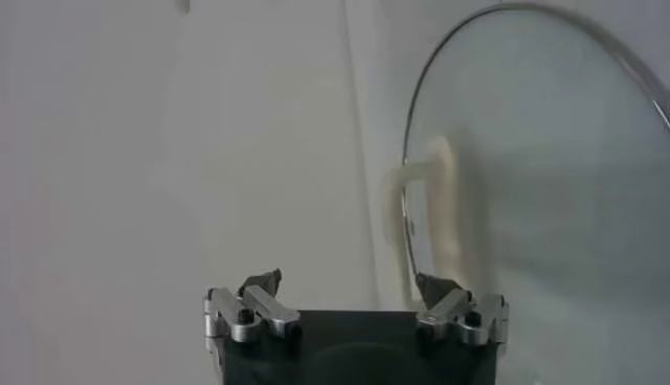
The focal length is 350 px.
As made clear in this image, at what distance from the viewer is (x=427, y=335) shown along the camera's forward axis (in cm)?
14.8

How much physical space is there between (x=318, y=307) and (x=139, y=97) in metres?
0.437

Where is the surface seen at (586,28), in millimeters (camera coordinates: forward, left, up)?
(147, -108, 71)

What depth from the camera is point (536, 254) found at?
0.194 meters

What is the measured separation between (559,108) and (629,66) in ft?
0.116

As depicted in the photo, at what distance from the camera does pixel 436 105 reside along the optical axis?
11.06 inches

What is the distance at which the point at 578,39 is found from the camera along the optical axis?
151mm

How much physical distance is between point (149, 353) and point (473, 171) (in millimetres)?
570

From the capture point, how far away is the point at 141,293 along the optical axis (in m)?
0.541

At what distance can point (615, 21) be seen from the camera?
0.443 feet

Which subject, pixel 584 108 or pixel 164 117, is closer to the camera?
pixel 584 108

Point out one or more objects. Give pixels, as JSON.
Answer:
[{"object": "glass lid", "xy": [545, 157]}]

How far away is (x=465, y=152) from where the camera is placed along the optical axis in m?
0.250

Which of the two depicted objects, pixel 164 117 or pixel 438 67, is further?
pixel 164 117

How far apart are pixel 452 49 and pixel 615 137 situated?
0.447 feet

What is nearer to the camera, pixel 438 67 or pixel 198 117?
pixel 438 67

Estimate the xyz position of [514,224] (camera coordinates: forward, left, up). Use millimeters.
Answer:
(209, -109, -18)

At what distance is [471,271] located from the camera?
9.59 inches
